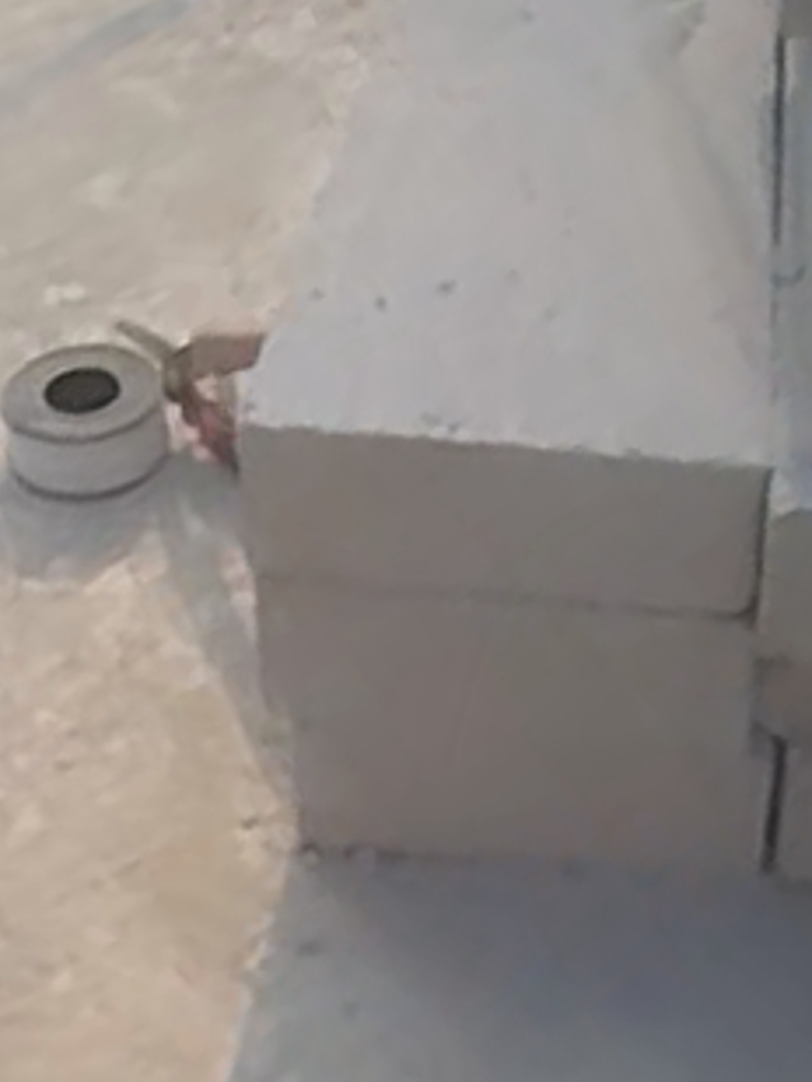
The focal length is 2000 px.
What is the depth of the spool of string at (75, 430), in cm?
106.9
